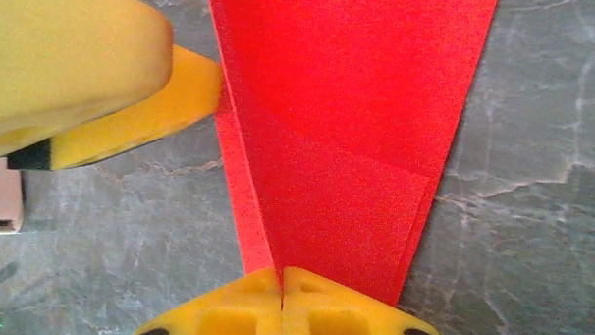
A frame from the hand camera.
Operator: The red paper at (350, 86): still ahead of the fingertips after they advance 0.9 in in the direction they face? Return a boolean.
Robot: true
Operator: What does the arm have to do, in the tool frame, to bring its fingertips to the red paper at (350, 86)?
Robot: 1.8 cm right, 3.9 cm up, 3.5 cm forward
